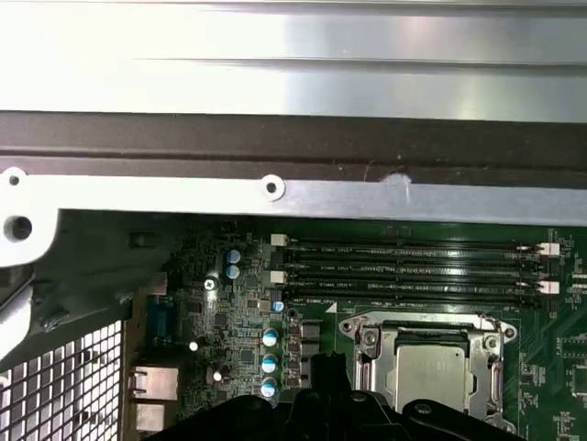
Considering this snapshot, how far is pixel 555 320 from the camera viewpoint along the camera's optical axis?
20.9 cm

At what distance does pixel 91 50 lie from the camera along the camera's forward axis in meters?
0.25

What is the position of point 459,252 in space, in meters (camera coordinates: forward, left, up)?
(0.210, -0.098, -0.014)

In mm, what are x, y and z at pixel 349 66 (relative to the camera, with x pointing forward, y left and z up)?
(243, -39, 108)

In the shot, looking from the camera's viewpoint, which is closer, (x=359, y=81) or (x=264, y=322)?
(x=264, y=322)

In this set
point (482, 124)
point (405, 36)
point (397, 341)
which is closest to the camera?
point (482, 124)

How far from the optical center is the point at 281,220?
0.22 metres

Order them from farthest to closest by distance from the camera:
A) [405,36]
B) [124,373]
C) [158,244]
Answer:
[405,36] > [124,373] > [158,244]

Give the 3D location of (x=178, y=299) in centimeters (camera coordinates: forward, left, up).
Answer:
(21.8, 6.8, -4.3)

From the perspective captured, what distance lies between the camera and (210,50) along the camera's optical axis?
247 mm

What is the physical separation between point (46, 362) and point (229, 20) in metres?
0.23

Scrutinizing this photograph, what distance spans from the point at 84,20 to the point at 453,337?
1.033ft

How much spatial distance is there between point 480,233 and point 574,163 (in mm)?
158

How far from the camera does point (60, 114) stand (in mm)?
69

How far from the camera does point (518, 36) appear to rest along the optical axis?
23.7 centimetres

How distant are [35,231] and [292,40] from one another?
220 mm

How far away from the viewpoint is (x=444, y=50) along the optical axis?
24.0cm

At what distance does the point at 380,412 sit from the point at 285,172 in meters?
0.07

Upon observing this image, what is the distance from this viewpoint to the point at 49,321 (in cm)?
10.3

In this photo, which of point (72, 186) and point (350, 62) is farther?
point (350, 62)

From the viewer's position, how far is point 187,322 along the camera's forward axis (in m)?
0.22

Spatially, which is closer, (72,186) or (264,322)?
(72,186)

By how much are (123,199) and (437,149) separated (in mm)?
59
